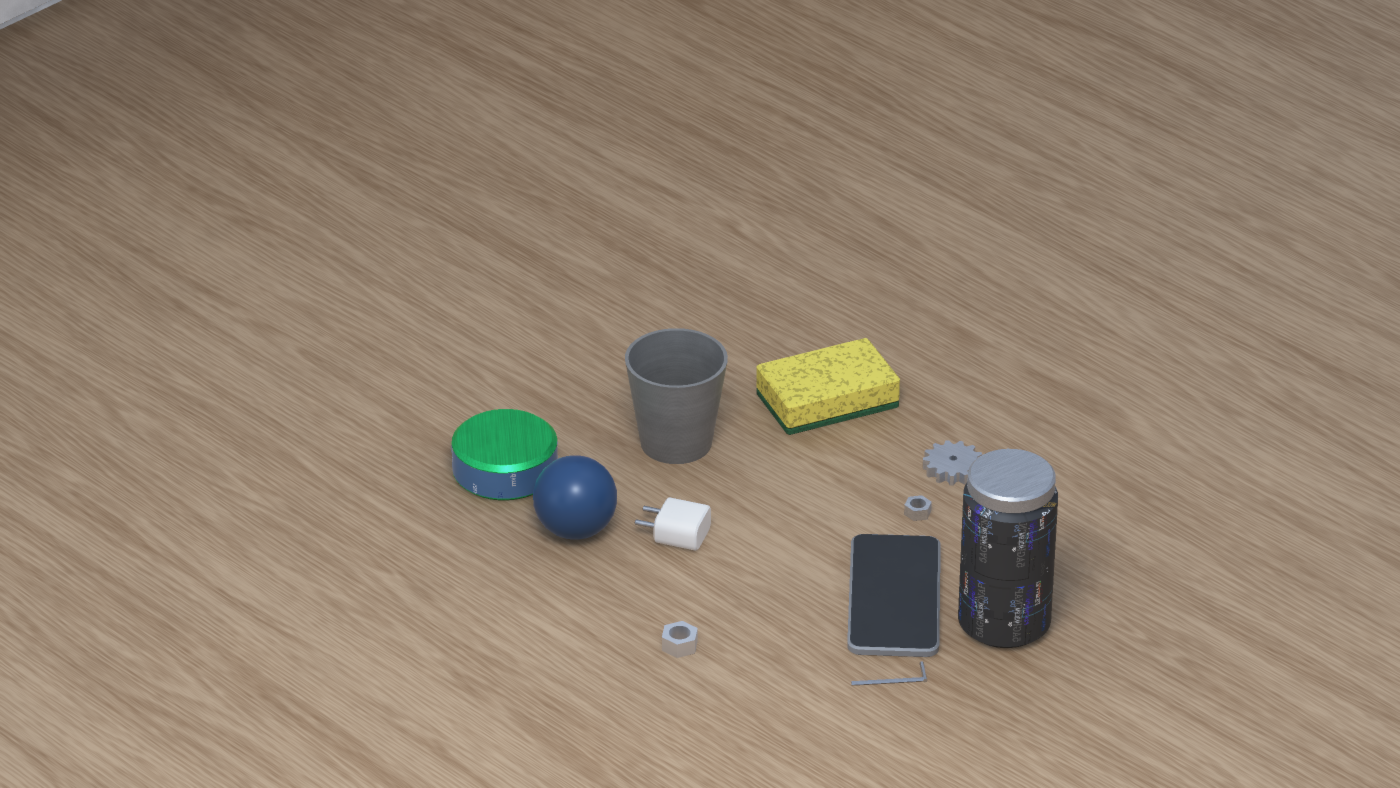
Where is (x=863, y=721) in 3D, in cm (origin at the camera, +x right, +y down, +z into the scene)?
(12.3, 24.7, 368.3)

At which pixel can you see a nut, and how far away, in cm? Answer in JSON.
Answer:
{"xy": [917, 508], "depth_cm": 388.2}

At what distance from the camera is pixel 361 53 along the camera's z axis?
14.623 feet

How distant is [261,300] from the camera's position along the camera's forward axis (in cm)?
413.4

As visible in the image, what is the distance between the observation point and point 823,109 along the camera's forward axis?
14.377 feet

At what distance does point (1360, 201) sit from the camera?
4263 millimetres

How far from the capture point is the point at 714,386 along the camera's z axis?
3.906 meters

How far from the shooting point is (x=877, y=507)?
390.0cm

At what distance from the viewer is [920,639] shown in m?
3.750

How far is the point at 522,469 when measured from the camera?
3.888 m

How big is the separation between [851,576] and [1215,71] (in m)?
0.837

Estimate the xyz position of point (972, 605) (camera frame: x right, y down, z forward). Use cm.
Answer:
(20.9, 16.2, 373.8)

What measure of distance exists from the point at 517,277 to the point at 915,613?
1.874 ft

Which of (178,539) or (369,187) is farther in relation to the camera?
(369,187)

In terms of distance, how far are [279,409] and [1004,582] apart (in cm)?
66.1

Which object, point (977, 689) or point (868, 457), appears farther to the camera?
point (868, 457)

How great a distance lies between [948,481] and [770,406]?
172 mm

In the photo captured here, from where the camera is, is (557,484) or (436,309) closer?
(557,484)
